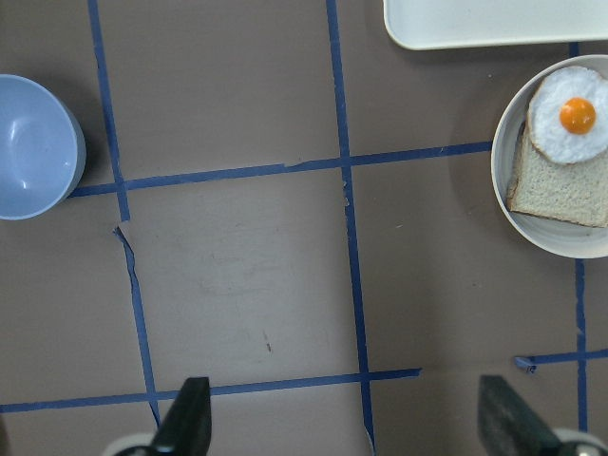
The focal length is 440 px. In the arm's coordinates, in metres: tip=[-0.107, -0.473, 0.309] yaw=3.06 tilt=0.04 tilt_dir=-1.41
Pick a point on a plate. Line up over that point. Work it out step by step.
Plate: at (560, 242)
Spot straight below the gripper: (323, 259)
Error right in the picture ~ 0.247 m
Error up in the picture ~ 0.016 m
Picture right, in the arm's axes = (cos(yaw), sin(yaw)) = (cos(3.06), sin(3.06)) = (-0.997, 0.082)
Picture up, in the arm's axes = (-sin(yaw), cos(yaw)) = (-0.082, -0.997)
Move = error right * picture right + error up * picture up = 0.247 * (-0.997, 0.082) + 0.016 * (-0.082, -0.997) = (-0.248, 0.004) m
Goal = tip + move = (-0.107, -0.473) + (-0.248, 0.004) = (-0.355, -0.469) m
Length of the move = sqrt((-0.248)**2 + 0.004**2) = 0.248 m
Already lined up (within 0.02 m)? 0.248 >= 0.02, so no
